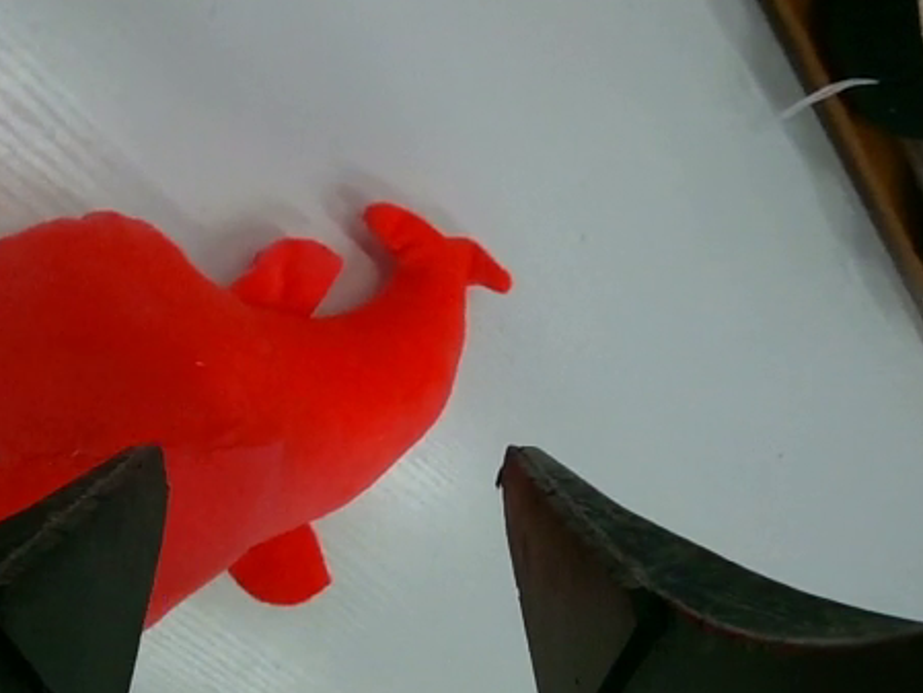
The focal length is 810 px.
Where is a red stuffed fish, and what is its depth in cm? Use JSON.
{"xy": [79, 344], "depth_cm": 19.3}
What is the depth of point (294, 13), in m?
0.279
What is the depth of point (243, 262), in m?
0.287
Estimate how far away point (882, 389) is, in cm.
47.7
